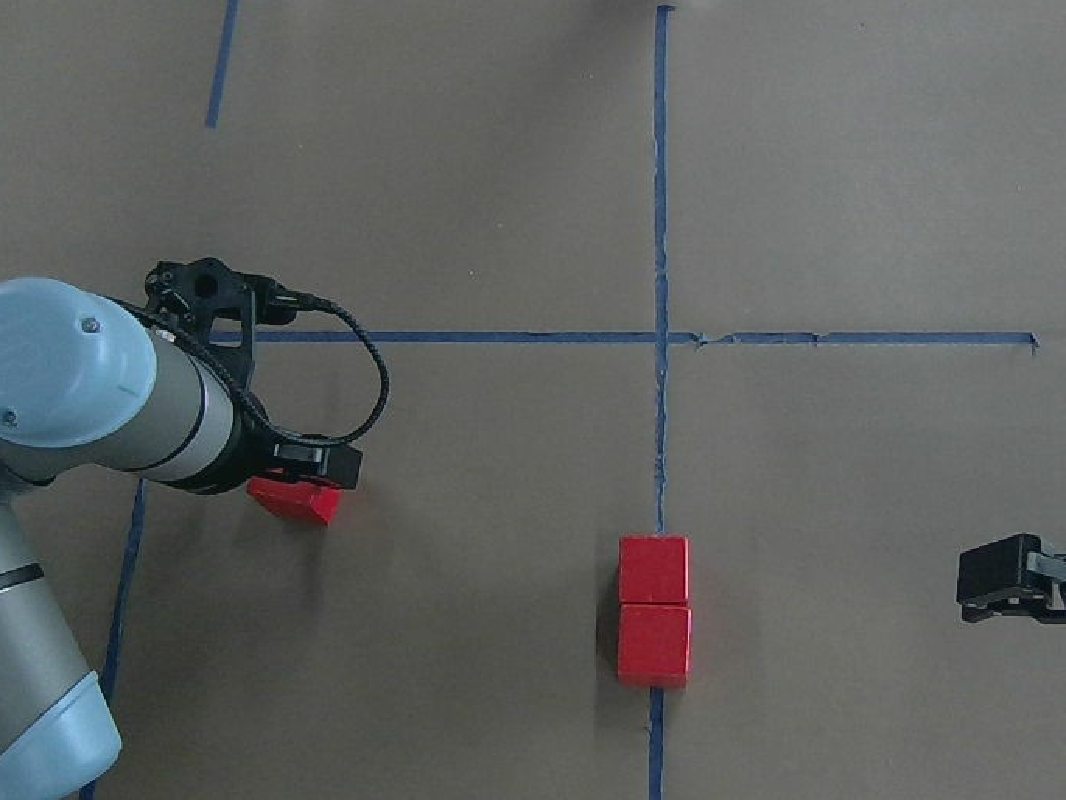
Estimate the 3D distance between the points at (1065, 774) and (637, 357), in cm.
45.2
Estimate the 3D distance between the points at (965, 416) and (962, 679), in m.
0.210
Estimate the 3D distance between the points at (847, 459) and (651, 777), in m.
0.285
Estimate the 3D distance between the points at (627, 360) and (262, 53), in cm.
45.2
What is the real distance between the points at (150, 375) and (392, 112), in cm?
53.2
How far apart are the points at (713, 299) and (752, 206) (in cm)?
9.8
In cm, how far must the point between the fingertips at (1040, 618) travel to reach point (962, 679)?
18.2
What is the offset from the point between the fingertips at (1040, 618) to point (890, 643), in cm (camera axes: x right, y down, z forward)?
-5.3, 4.3, 17.8
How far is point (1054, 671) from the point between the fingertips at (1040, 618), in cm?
19.4
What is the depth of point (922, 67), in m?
0.991
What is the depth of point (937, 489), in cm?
85.3
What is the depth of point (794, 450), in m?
0.864
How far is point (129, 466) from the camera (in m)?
0.578
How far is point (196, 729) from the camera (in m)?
0.787
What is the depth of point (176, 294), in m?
0.644
